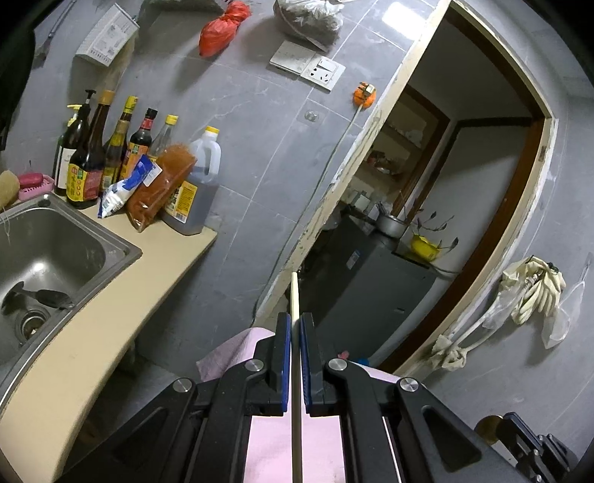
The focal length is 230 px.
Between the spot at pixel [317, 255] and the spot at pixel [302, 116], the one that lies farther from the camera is the spot at pixel [317, 255].
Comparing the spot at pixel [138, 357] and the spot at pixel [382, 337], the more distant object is the spot at pixel [382, 337].
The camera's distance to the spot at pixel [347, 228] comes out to 134 cm.
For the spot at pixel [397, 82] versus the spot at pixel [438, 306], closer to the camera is the spot at pixel [397, 82].
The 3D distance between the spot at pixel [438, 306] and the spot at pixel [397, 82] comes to 88 cm.
